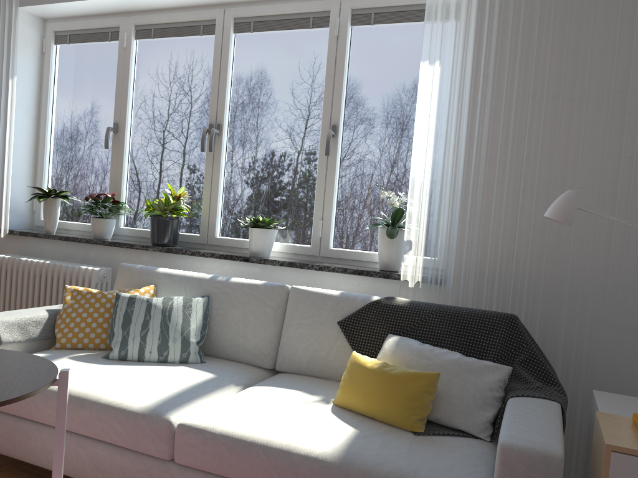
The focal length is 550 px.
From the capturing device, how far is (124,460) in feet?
6.49

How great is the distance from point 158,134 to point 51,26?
1.22 metres

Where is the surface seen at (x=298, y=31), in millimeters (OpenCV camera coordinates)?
(-122, -1274, 3236)

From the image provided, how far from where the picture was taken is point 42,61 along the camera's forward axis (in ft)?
13.0

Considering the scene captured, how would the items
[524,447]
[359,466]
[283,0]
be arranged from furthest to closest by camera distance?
[283,0], [359,466], [524,447]

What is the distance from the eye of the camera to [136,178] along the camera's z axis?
12.1 ft

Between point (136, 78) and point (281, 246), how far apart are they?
5.13 feet

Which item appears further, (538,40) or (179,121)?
(179,121)

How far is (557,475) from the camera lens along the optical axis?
1.45 meters

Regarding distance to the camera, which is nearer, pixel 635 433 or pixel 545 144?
pixel 635 433

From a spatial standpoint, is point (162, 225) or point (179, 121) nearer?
point (162, 225)

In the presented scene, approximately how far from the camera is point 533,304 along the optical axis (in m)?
2.44

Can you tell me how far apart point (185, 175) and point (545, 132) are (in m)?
2.16

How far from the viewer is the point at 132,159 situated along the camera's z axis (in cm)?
371

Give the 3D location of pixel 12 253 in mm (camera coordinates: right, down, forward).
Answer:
(-2098, 34, 3785)

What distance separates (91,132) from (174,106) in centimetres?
71

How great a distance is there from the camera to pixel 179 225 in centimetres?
338

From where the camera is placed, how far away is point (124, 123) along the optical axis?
12.1ft

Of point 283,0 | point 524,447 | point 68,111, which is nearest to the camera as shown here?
point 524,447

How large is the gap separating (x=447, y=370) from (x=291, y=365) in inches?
30.5

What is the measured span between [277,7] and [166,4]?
0.77 metres

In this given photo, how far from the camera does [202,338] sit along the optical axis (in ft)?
8.48

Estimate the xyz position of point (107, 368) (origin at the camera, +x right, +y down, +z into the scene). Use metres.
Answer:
(-0.89, 0.51, 2.33)
